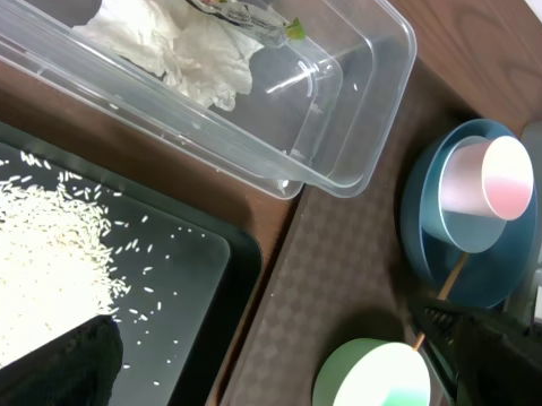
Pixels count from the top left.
Q: Scanning sideways across the image, starting from which edge, left or right, would the blue plate at <491, 274> turn up later?
A: left
Q: Told to pick the object farther right in the photo, which should the robot choose: the pink cup or the white tissue?
A: the pink cup
Q: If the white tissue and the pink cup are sorted by x with reverse=False, which ends up last, the pink cup or the white tissue?
A: the pink cup
Q: From the viewpoint of someone looking out from the camera, is the mint-green bowl at <373, 372> on their left or right?
A: right
Q: Imagine arms parked at each side of the frame. Which arm, right or left, would need to stretch less to reach the blue plate at <491, 274>?
A: right
Q: Compared with the right side of the image, does the left side show less or more of the mint-green bowl at <373, 372>?
A: less
